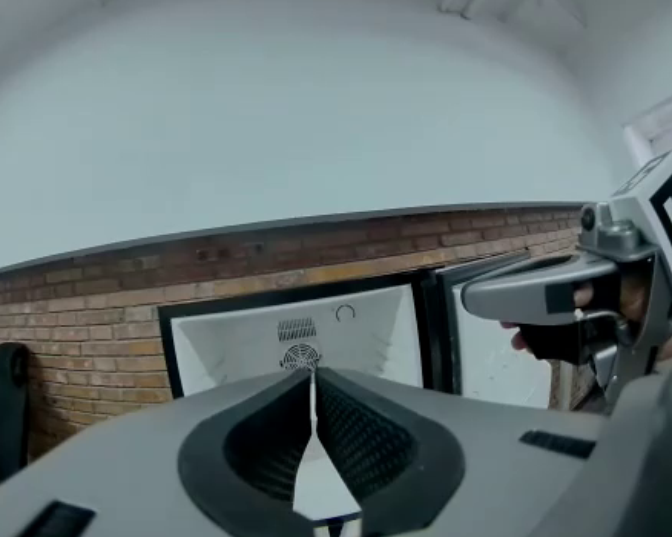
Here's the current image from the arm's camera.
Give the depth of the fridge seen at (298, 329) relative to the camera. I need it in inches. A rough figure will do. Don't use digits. Twenty-one inches.
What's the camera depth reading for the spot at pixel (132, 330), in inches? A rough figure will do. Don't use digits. Twenty-five inches.
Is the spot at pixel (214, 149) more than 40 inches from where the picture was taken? No.
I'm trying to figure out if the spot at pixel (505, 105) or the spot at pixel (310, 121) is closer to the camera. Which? The spot at pixel (310, 121).
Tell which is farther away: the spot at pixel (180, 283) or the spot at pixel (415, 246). The spot at pixel (415, 246).
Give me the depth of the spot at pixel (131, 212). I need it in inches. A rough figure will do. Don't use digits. Twenty-one inches.
